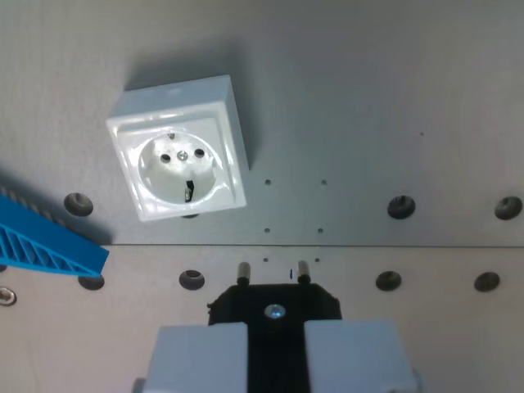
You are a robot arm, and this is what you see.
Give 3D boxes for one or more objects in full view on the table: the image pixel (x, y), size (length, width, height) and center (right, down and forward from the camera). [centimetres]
white power socket: [180, 150]; [6.3, 6.2, 5.2]; [-4.2, -3.0, 27.9] cm

